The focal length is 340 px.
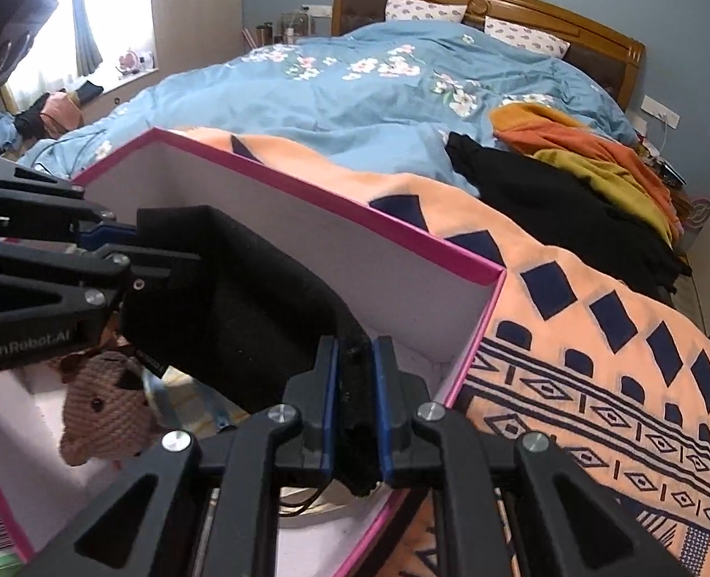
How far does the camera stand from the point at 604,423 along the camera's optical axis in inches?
7.99

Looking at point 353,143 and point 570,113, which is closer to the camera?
point 353,143

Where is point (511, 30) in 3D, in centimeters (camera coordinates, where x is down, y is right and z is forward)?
(-118.6, 74.4, 113.6)

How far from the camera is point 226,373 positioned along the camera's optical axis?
15.2cm

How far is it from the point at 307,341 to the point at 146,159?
233 mm

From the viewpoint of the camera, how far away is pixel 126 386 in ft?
0.474

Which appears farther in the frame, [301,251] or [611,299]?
[611,299]

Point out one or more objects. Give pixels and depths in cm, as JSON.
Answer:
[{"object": "orange patterned blanket", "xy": [619, 346], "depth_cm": 25.0}, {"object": "pink knitted toy", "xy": [107, 413], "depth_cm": 13.4}]

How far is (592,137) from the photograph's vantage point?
566 mm

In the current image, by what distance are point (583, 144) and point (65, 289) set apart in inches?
32.05

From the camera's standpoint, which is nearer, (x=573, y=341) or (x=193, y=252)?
(x=193, y=252)

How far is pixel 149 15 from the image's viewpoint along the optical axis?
1391 millimetres

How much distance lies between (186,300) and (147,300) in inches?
0.89

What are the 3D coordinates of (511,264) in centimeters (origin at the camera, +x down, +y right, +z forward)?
(-2.1, 15.2, 30.8)

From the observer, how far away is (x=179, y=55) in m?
1.783

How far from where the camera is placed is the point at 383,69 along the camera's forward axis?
0.929 metres

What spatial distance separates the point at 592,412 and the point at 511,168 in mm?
493

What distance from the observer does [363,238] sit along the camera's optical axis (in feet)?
0.607
